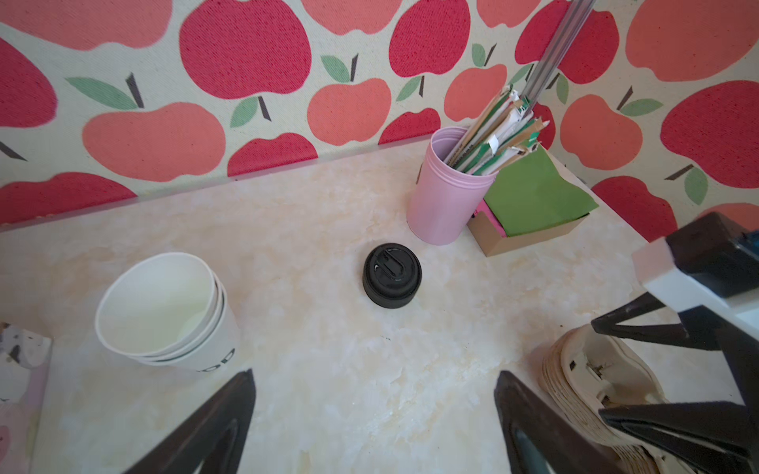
How far forward is the black lid at (391,267), measured from the fingertips along where the gripper points?
(1) 11 inches
(2) 17 inches
Answer: 1
Determine if the pink holder at (449,193) is positioned left of the end effector.
(1) No
(2) Yes
Answer: 1
Compute the lateral displacement of the white paper cup at (156,307) from the center of the fingertips.
(1) 8 inches left
(2) 8 inches right
Answer: 1
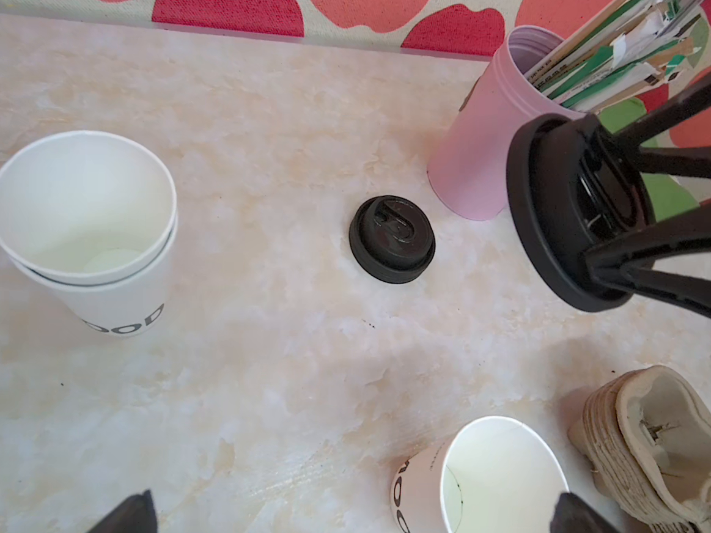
How far forward is the white paper cup at (477,488), measured from the fingertips along where the gripper points?
(1) 6 inches
(2) 14 inches
(3) 30 inches
(4) 64 inches
Answer: 1
Determine if the black lid at (391,236) is positioned left of the end effector.
(1) No
(2) Yes
Answer: 1
Compute the lateral displacement of the pink holder at (465,170) from the center of the fingertips.
(1) 5 inches left
(2) 5 inches right
Answer: 2
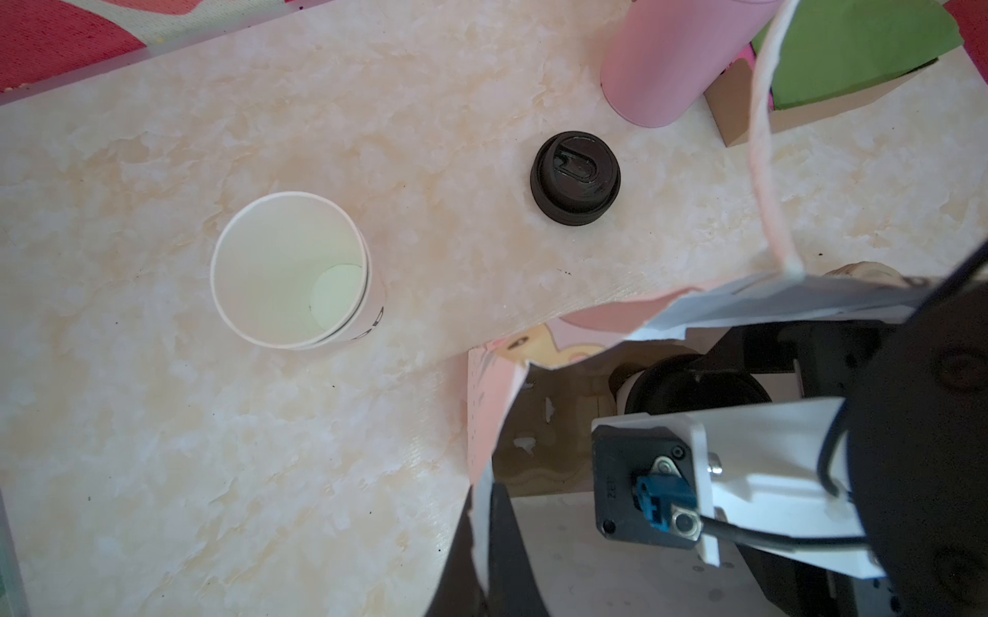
How far forward is the black lid at (574,168), measured from the fingertips along where the gripper points?
(1) 23 inches
(2) 12 inches
Answer: 2
Determine if the paper cup at (296,286) is positioned left of the end effector.
(1) No
(2) Yes
Answer: 2
Compute the lateral displacement of the black lid at (574,168) from the center of the fingertips.
(1) 3 inches left
(2) 3 inches right
Answer: 2
